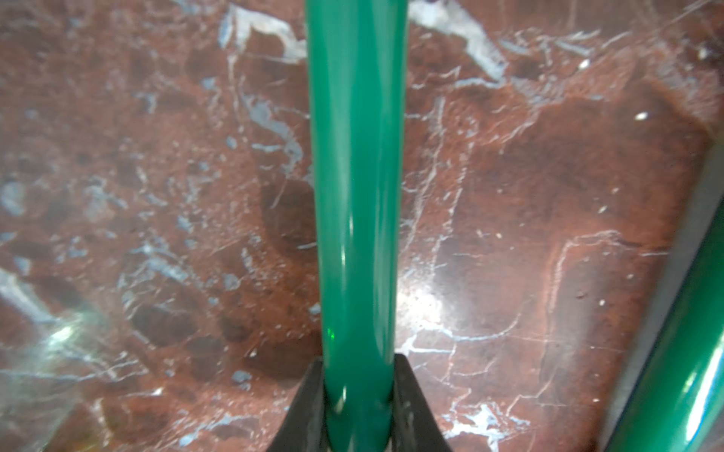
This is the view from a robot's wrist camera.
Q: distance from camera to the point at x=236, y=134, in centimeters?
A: 7.3 cm
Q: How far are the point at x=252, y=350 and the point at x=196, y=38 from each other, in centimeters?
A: 9.3 cm
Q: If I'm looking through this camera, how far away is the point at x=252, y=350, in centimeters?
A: 9.3 cm
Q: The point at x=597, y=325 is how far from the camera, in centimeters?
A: 11.4 cm
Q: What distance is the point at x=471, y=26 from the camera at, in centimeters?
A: 7.4 cm
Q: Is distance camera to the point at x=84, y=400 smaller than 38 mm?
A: no
